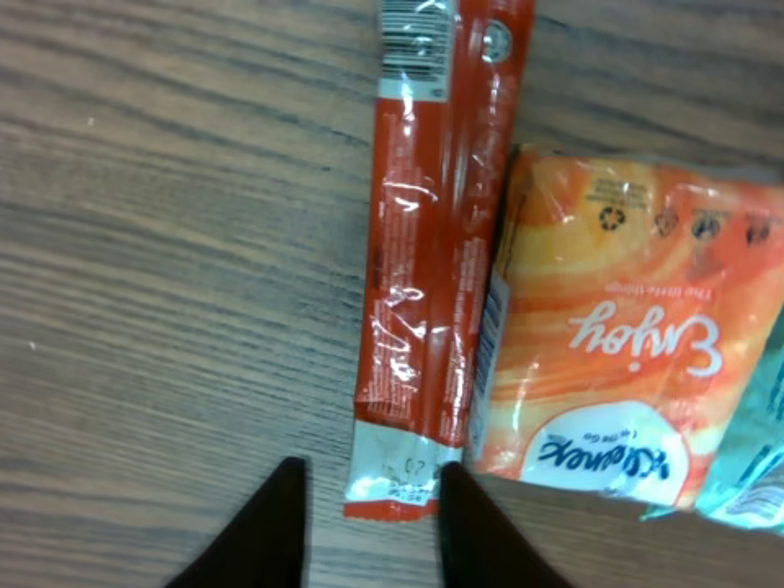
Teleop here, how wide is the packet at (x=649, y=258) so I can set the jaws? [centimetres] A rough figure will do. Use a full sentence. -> In reality, the packet at (x=649, y=258) is 5 centimetres wide.
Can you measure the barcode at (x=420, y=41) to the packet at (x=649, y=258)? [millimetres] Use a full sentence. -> Taking depth into account, the barcode at (x=420, y=41) and the packet at (x=649, y=258) are 57 millimetres apart.
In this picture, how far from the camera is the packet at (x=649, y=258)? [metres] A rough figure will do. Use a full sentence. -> From where the picture was taken, the packet at (x=649, y=258) is about 0.10 metres away.
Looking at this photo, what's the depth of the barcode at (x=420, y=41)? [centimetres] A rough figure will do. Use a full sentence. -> From the viewpoint of this photo, the barcode at (x=420, y=41) is 9 centimetres away.
